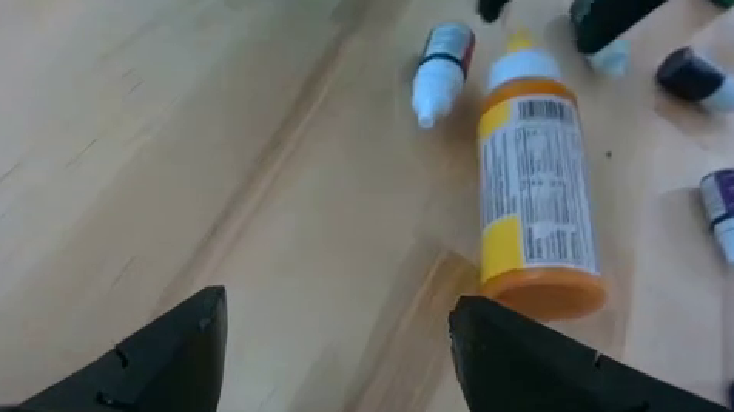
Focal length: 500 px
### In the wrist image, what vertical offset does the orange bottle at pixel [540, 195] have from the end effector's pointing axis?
up 1.1 cm

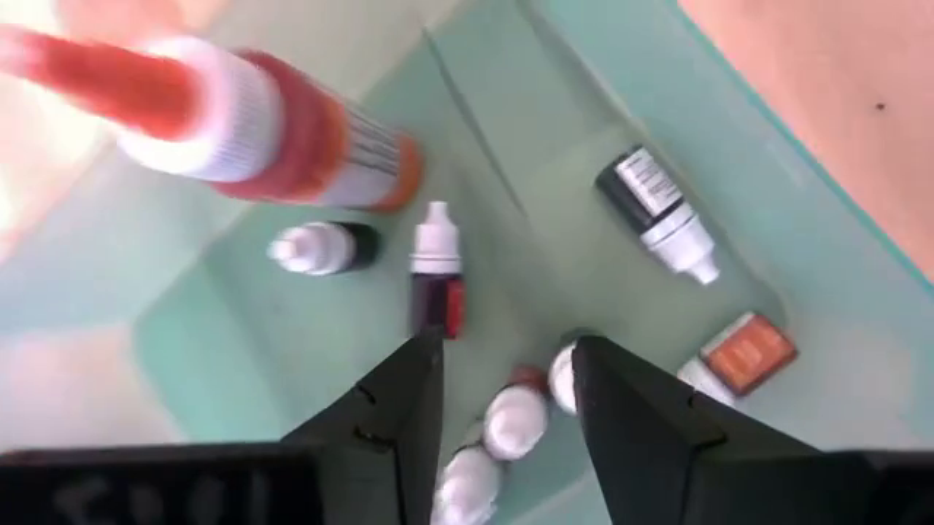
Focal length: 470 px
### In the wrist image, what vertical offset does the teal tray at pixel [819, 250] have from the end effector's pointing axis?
up 0.9 cm

